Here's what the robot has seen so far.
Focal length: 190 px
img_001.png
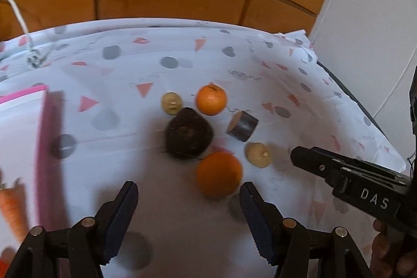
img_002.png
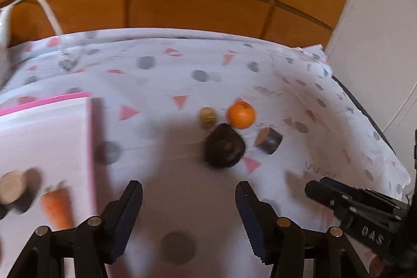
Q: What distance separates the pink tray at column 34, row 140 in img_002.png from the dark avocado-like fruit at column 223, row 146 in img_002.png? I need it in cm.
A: 23.0
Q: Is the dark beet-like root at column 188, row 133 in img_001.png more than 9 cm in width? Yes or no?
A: no
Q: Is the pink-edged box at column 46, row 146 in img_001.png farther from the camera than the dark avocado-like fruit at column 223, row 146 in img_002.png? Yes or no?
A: no
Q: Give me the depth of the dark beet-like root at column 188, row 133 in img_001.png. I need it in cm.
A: 18.0
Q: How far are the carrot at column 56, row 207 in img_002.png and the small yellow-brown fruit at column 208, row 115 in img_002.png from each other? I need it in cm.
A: 20.0
